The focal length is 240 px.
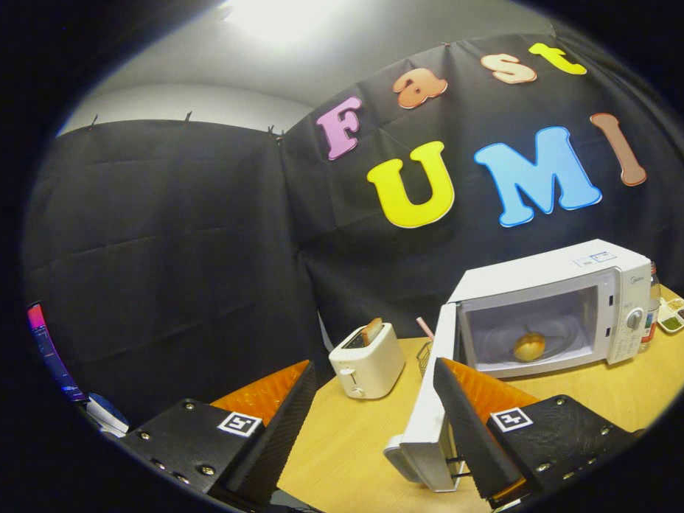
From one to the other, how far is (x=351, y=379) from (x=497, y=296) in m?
0.37

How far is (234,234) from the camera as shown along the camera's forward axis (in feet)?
2.79

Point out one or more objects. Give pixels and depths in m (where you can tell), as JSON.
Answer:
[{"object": "white microwave", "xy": [559, 285], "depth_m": 0.264}, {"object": "round golden bun", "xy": [530, 346], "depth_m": 0.331}, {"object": "small divided dish", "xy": [676, 315]}, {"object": "wire basket", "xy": [424, 355]}, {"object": "white toaster", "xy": [368, 359], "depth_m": 0.461}, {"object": "wooden table", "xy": [353, 437], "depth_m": 0.354}]

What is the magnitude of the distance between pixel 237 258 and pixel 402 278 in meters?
0.61

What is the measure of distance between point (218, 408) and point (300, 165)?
1.15 meters

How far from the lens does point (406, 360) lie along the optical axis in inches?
25.34

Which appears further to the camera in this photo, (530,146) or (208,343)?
(208,343)

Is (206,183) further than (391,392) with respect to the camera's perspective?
Yes

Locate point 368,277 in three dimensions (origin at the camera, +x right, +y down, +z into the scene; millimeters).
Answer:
(102, 92, 916)

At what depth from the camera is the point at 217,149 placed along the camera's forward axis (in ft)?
2.79

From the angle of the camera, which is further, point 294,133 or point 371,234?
point 294,133

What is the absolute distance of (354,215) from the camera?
3.025 ft

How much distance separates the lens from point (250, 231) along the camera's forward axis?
2.973 ft

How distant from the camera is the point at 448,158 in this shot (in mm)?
679

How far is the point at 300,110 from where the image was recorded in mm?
1962

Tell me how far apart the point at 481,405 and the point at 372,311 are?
86.9 cm

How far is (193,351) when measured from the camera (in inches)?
24.22

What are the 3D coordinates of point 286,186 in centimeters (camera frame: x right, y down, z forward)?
(-27.7, -39.1, 111.1)
